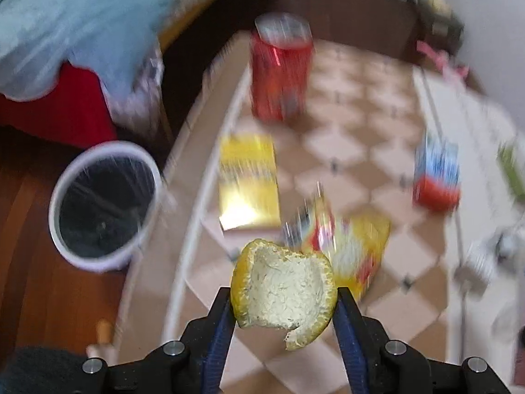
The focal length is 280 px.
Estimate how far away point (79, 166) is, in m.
0.460
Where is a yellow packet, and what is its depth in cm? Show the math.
Position in the image: (248, 180)
Endpoints: (218, 182), (277, 181)
Apparent size = √((277 - 218)² + (182 - 181)²) = 59 px
Physical size ≈ 6.0 cm
Depth = focal length × physical size / apparent size = 280 × 6.0 / 59 = 28.5 cm
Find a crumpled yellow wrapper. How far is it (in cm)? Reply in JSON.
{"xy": [350, 244], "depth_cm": 22.3}
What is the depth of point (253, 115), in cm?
33.3
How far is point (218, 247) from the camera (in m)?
0.260
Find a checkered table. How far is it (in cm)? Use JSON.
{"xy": [372, 124], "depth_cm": 34.8}
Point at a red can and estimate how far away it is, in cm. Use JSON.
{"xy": [281, 67], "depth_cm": 25.2}
